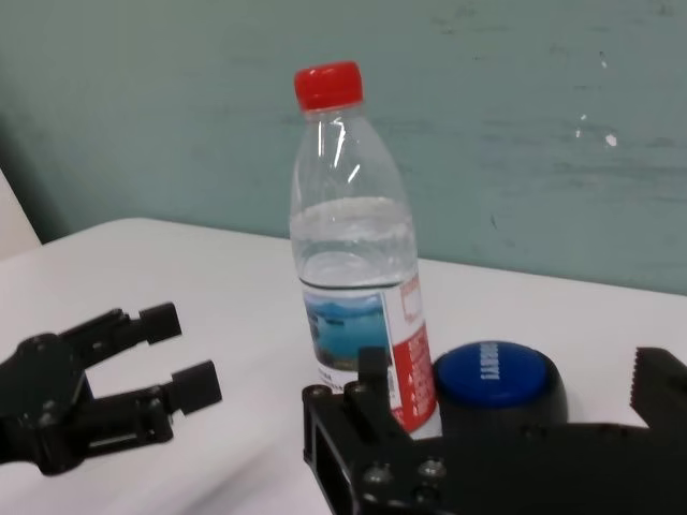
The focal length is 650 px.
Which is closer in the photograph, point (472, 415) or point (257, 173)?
point (472, 415)

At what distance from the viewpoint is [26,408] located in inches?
10.46

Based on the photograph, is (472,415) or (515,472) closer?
(515,472)

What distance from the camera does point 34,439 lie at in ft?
0.842

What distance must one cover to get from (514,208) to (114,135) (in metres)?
0.625

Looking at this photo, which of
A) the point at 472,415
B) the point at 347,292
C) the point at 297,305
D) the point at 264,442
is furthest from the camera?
the point at 297,305

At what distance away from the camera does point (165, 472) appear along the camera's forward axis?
40.7 cm

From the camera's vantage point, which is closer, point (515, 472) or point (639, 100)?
point (515, 472)

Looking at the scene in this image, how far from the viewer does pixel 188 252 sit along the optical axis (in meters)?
0.805

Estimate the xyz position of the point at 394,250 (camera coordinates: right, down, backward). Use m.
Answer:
(0.020, -0.008, -0.317)

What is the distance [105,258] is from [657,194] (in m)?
0.638

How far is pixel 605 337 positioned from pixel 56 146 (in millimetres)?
924

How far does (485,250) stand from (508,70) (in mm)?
169

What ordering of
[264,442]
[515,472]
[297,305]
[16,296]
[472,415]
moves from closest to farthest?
[515,472] → [472,415] → [264,442] → [297,305] → [16,296]

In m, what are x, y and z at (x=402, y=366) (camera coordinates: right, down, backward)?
(0.025, 0.051, -0.331)

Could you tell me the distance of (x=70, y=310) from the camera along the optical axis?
0.682 meters

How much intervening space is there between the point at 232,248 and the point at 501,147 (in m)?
0.364

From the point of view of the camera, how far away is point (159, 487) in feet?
1.293

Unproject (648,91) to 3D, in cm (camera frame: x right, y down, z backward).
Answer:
(22.0, -13.0, -48.8)

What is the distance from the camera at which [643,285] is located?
0.546 meters

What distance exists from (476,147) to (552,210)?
8.9 cm

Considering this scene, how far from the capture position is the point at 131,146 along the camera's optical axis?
0.934 meters

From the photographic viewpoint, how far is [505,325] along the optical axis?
1.711ft
